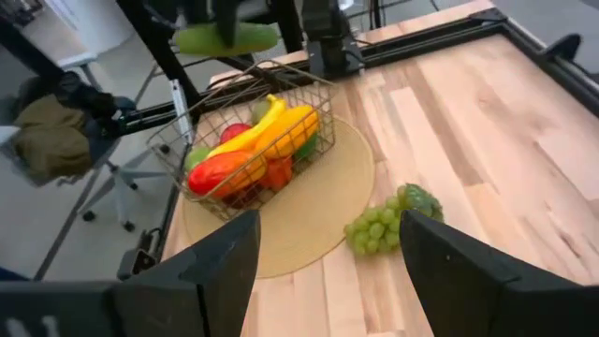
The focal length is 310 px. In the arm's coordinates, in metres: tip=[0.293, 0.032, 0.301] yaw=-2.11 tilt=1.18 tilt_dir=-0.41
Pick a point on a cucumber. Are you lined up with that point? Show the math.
Cucumber: pixel (253, 37)
Where the gripper would land, going straight down: below the picture
Gap right in the picture: about -0.080 m
Gap up in the picture: about 0.297 m
Picture right, in the arm's axes = (cos(yaw), sin(yaw)) = (cos(-2.11), sin(-2.11)) = (-0.513, -0.858)
Picture up, in the arm's axes = (-sin(yaw), cos(yaw)) = (0.858, -0.513)
Move = gap right * picture right + gap up * picture up = -0.080 * (-0.513, -0.858) + 0.297 * (0.858, -0.513) = (0.296, -0.084) m
Target = tip + move = (0.293, 0.032) + (0.296, -0.084) = (0.589, -0.052) m
Distance to move = sqrt(0.296^2 + (-0.084)^2) = 0.308 m
Lined up (within 0.02 m)? 0.308 >= 0.02, so no
